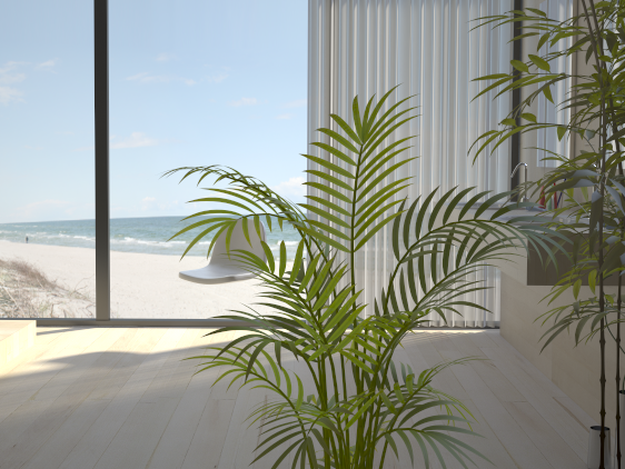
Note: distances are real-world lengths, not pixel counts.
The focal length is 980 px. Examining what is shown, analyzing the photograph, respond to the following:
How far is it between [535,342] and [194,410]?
5.97ft

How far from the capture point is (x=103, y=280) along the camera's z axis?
5905 mm

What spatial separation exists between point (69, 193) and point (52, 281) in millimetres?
1434

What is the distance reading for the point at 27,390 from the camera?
428cm

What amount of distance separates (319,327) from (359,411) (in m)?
0.20

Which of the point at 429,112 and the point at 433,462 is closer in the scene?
the point at 433,462

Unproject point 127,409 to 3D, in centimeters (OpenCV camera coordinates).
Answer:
(-75, 71, 398)

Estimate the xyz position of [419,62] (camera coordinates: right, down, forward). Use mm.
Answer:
(620, -994, 5690)

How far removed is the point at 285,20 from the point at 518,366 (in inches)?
468

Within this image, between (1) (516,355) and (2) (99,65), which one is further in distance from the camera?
(2) (99,65)

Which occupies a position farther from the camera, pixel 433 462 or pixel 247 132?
pixel 247 132

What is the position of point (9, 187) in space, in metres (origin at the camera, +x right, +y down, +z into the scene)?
(-4.76, -0.74, 15.36)

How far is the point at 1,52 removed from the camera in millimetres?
15156

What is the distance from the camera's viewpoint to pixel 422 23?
224 inches

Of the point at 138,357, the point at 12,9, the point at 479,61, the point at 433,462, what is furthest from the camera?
the point at 12,9

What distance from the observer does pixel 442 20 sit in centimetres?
567

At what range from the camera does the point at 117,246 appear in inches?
629

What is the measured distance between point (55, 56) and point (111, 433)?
1281cm

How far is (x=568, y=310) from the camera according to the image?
4.26 metres

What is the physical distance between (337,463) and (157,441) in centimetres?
152

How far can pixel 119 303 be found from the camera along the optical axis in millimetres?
16045

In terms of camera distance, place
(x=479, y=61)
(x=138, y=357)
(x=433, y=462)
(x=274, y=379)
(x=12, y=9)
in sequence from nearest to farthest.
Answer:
(x=433, y=462)
(x=274, y=379)
(x=138, y=357)
(x=479, y=61)
(x=12, y=9)

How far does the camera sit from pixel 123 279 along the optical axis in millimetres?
16034
